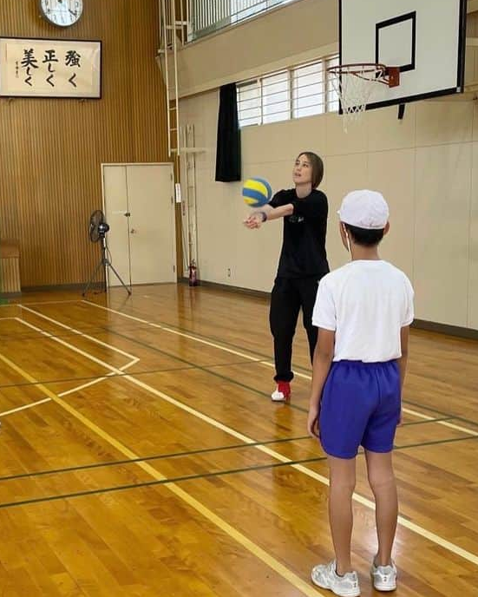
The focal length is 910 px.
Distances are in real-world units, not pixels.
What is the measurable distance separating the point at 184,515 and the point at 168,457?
3.31ft

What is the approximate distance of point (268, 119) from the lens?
1339 centimetres

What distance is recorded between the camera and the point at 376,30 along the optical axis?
9.33 meters

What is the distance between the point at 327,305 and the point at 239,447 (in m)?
2.54

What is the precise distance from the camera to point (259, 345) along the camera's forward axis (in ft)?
30.5

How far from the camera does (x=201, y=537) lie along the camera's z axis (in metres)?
4.11

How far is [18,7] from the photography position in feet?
49.3

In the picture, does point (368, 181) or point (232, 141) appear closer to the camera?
point (368, 181)

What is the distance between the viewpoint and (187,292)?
14.7 metres

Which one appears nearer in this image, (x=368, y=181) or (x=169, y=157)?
(x=368, y=181)

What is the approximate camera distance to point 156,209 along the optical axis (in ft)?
53.0

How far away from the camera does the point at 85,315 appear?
12186mm

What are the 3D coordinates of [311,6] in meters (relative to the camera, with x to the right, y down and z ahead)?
(0.88, -3.57, 11.52)

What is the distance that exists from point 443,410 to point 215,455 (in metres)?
1.89

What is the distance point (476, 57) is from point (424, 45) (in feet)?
2.08

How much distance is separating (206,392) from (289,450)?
1.72 meters

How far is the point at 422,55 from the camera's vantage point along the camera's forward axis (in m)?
8.64

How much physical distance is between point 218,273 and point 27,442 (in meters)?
9.51

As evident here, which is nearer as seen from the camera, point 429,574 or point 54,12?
point 429,574

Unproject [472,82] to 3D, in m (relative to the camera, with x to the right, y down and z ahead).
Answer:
(2.17, -2.00, 8.79)

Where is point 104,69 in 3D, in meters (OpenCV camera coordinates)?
(-2.29, -3.86, 15.69)

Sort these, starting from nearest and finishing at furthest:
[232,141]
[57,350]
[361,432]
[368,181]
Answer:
[361,432] < [57,350] < [368,181] < [232,141]

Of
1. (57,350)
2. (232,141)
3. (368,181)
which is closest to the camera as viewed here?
(57,350)
